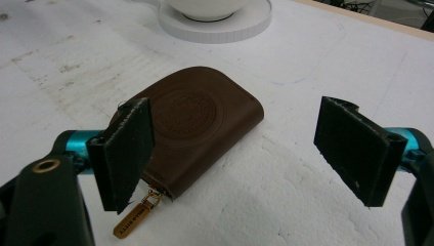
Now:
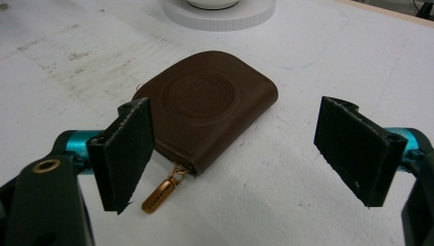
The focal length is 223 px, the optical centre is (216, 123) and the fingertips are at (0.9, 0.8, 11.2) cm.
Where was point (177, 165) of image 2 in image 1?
[152, 188]
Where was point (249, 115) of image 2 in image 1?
[231, 136]
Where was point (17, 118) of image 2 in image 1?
[2, 132]
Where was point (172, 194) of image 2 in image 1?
[146, 218]
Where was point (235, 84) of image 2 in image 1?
[219, 103]
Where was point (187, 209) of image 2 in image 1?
[161, 235]
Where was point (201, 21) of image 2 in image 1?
[194, 33]
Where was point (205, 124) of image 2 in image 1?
[183, 146]
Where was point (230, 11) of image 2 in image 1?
[224, 23]
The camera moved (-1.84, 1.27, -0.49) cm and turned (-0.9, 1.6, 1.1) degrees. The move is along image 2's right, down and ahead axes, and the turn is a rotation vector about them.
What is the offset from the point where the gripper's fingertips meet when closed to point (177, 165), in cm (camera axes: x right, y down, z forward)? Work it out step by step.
Same point in image 1: (152, 188)
Lens distortion: small
Corrected for the turn = (152, 188) rotated by (0.9, -1.6, -1.1) degrees = (147, 186)
Parallax in x = 147 − 177 = -30 px
Pixels from centre = 147 − 216 = -69 px
Depth = (focal length × move right − pixels from centre × move ahead) ÷ parallax = (223 × (-1.84) − (-69) × (-0.49)) ÷ (-30) = (-410.32 − 33.81) ÷ (-30) = -444.13 ÷ (-30) = 14.8 cm
Right of the camera = (x − centre x) × depth ÷ focal length = (177 − 216) × 14.8 ÷ 223 = -2.6 cm
Down from the camera = (y − centre y) × depth ÷ focal length = (165 − 123) × 14.8 ÷ 223 = 2.8 cm
From the fingertips = (right, down, depth) − fingertips = (-2.6, 2.8, 14.8) − (0.9, 0.8, 11.2) = (-3.5, 2.0, 3.6) cm
Between the fingers? no
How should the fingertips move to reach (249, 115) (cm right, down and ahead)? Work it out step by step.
Same point in image 1: (231, 136)
Lens distortion: small
Corrected for the turn = (231, 136) rotated by (0.9, -1.6, -1.1) degrees = (225, 132)
Parallax in x = 225 − 249 = -24 px
Pixels from centre = 225 − 216 = 9 px
Depth = (focal length × move right − pixels from centre × move ahead) ÷ parallax = (223 × (-1.84) − 9 × (-0.49)) ÷ (-24) = (-410.32 − (-4.41)) ÷ (-24) = -405.91 ÷ (-24) = 16.9 cm
Right of the camera = (x − centre x) × depth ÷ focal length = (249 − 216) × 16.9 ÷ 223 = 2.5 cm
Down from the camera = (y − centre y) × depth ÷ focal length = (115 − 123) × 16.9 ÷ 223 = -0.6 cm
From the fingertips = (right, down, depth) − fingertips = (2.5, -0.6, 16.9) − (0.9, 0.8, 11.2) = (1.6, -1.4, 5.7) cm
Between the fingers? no
